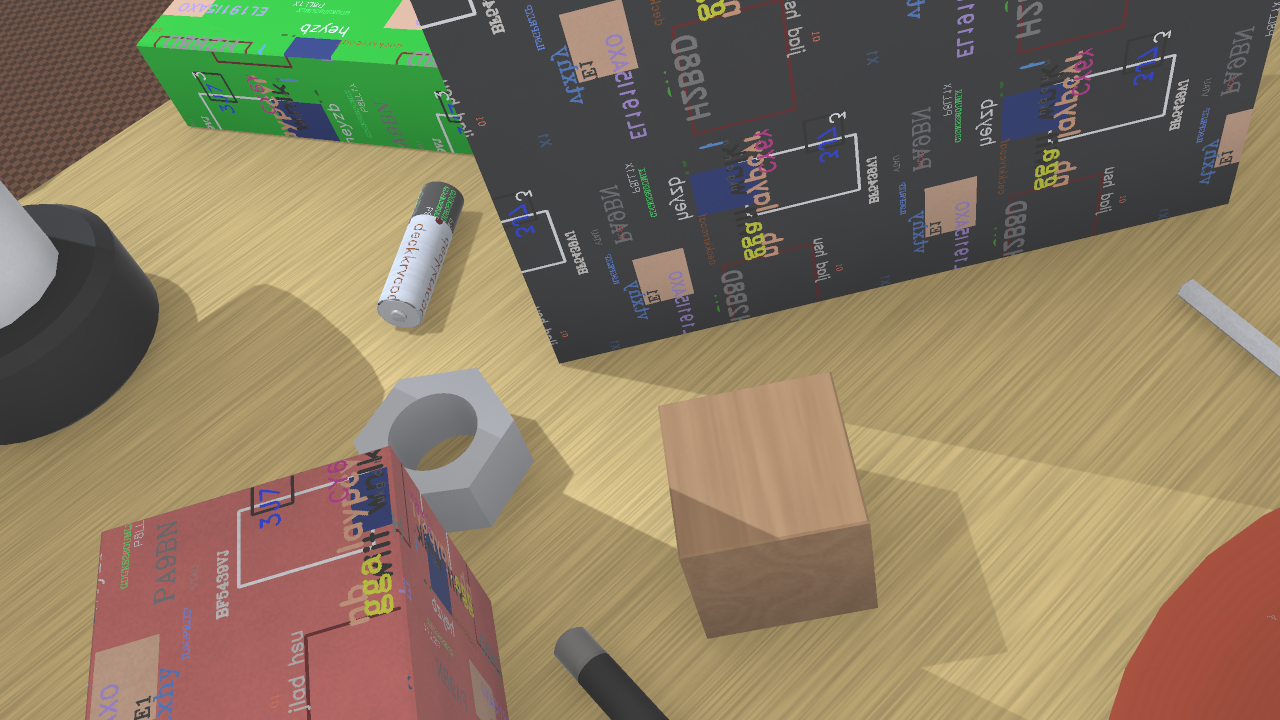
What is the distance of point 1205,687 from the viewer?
0.25 m

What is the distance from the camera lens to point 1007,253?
33.8 cm

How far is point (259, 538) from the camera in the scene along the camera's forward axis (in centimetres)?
24.0

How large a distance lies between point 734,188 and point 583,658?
0.12 meters

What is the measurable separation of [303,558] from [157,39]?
0.27 m

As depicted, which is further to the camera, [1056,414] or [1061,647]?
[1056,414]

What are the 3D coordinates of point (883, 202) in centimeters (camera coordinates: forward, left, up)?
(31.6, -6.4, 4.1)

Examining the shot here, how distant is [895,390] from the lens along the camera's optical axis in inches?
12.60

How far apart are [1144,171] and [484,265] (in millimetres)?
194

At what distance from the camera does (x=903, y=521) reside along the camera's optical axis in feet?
0.97

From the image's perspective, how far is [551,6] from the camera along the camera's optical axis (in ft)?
0.84

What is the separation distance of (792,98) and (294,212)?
0.20 metres

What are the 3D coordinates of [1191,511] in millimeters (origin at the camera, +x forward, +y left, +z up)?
(283, -130, -36)

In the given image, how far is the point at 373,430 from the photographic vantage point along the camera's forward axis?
1.051 feet

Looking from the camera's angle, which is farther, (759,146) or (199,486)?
(199,486)

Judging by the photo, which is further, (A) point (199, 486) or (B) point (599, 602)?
(A) point (199, 486)

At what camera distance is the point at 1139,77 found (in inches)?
11.61
